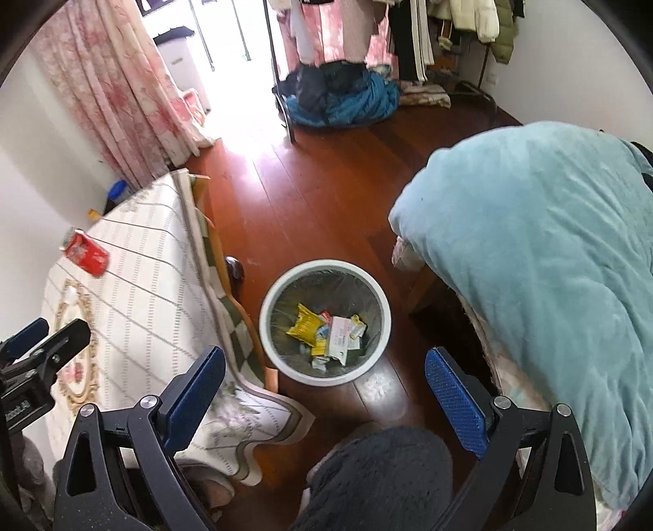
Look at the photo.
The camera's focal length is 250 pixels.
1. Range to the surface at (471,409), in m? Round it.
Approx. 0.06m
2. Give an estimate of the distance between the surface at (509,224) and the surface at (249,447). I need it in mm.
Approx. 474mm
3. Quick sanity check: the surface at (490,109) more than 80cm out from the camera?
Yes
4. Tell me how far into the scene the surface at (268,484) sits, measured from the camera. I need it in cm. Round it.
Approx. 54cm
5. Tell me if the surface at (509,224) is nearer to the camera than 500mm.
Yes
